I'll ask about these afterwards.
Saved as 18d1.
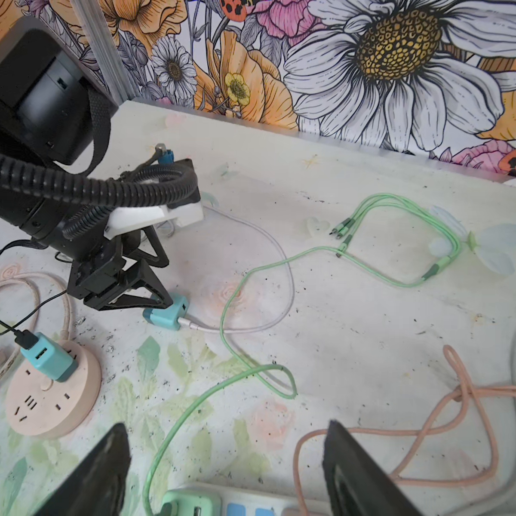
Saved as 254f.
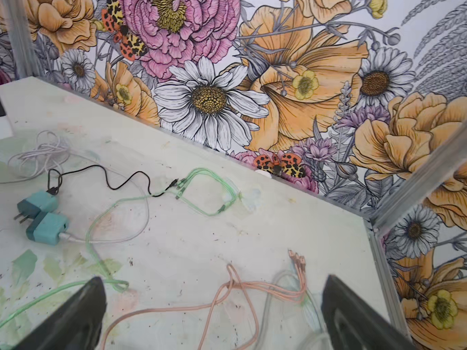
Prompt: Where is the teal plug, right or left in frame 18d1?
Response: Left.

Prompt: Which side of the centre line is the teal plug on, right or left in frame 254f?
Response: Left.

